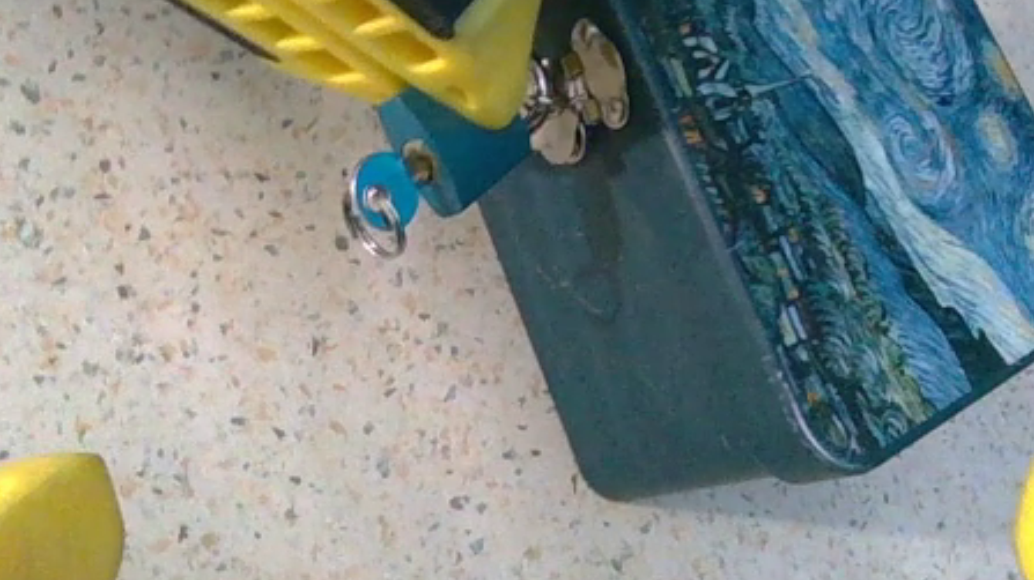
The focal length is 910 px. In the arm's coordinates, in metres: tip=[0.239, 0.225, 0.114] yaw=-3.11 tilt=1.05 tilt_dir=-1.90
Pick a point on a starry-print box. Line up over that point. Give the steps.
Starry-print box: pixel (829, 234)
Going straight down, the gripper lands at: (272, 563)
Error right in the image: about 0.080 m
Error up in the image: about 0.058 m
Image right, in the arm's axes = (cos(yaw), sin(yaw)) = (cos(-3.11), sin(-3.11)) = (-1.000, -0.032)
Image up, in the arm's axes = (-sin(yaw), cos(yaw)) = (0.032, -1.000)
Move = error right * image right + error up * image up = 0.080 * (-1.000, -0.032) + 0.058 * (0.032, -1.000) = (-0.078, -0.061) m
Goal = tip + move = (0.239, 0.225) + (-0.078, -0.061) = (0.161, 0.164) m
Distance to move = sqrt((-0.078)^2 + (-0.061)^2) = 0.099 m
Lined up before the move (within 0.02 m)? 0.099 >= 0.02, so no
